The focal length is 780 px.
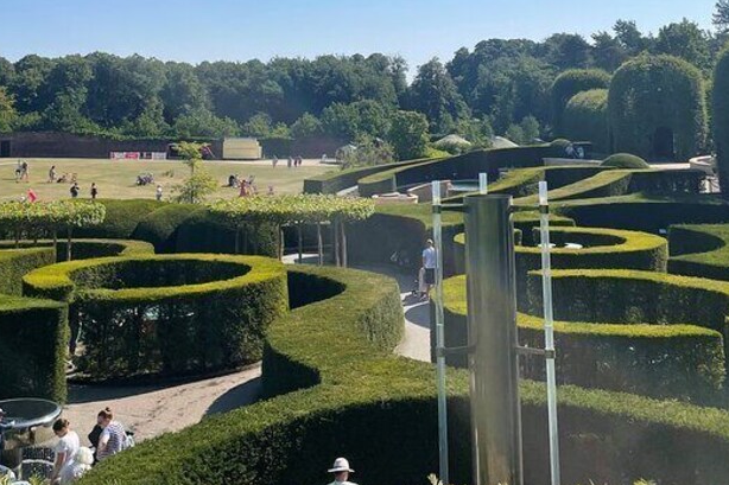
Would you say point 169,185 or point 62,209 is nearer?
point 62,209

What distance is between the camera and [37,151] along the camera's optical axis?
75.3 m

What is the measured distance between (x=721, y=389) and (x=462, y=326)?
3.24 metres

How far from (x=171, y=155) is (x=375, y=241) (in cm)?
5288

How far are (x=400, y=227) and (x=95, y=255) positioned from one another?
9153 mm

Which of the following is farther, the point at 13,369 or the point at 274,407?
the point at 13,369

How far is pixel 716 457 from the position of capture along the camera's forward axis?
6286mm

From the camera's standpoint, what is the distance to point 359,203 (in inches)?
781

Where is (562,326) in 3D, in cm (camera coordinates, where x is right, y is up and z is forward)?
(247, -105, 995)

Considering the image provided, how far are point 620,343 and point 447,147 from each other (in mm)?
52108

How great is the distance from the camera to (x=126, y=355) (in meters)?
13.1

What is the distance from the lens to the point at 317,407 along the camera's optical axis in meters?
7.18

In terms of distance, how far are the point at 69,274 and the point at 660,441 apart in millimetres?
11498

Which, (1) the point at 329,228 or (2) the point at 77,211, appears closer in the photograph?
(2) the point at 77,211

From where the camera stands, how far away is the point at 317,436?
7.10m

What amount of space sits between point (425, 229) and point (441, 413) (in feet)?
56.6

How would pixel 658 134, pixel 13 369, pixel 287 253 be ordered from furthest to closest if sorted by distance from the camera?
1. pixel 658 134
2. pixel 287 253
3. pixel 13 369

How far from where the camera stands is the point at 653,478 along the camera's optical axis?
21.7ft

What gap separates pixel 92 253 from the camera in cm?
2040

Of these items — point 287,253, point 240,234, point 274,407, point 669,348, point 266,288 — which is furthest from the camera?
point 287,253

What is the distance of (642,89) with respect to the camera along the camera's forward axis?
40.9 metres

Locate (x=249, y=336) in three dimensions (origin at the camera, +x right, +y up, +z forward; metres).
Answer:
(-2.00, -1.64, 13.68)

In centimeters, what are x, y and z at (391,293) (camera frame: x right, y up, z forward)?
(46, -88, 1367)
